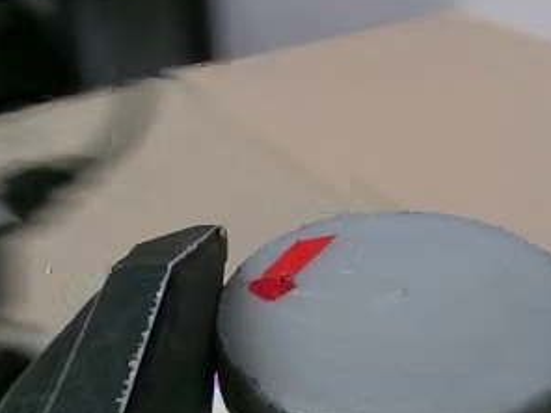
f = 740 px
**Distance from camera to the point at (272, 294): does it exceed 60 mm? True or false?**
True.

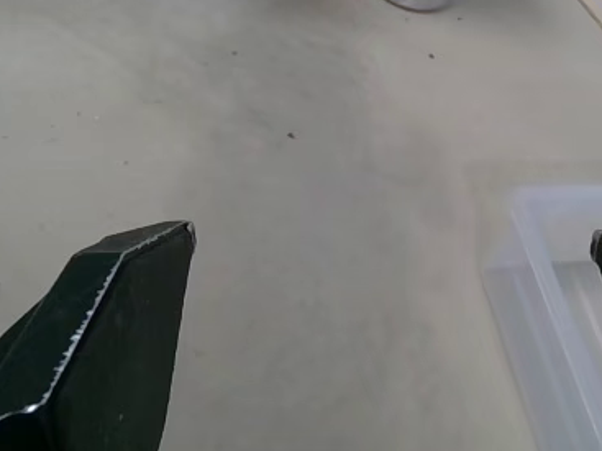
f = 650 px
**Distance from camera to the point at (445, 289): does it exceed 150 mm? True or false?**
True.

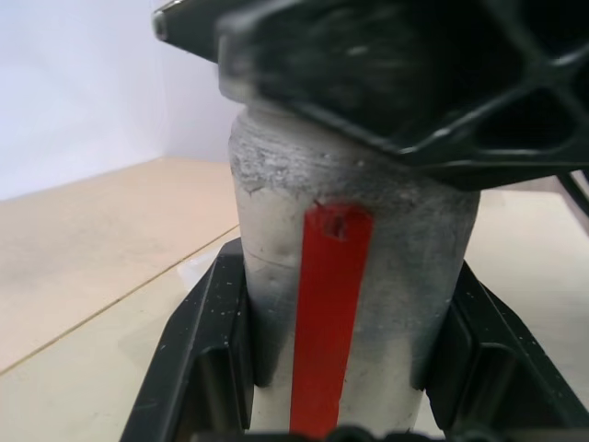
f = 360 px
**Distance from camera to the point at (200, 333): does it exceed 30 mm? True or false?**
True.

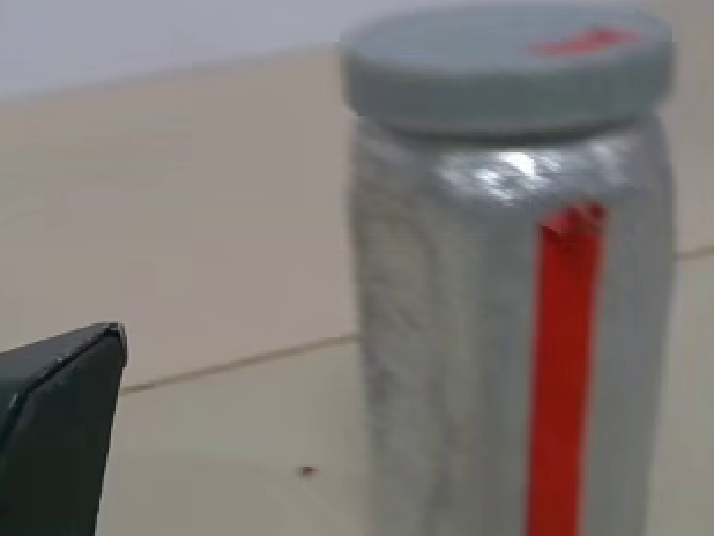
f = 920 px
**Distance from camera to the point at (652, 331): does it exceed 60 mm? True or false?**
True.

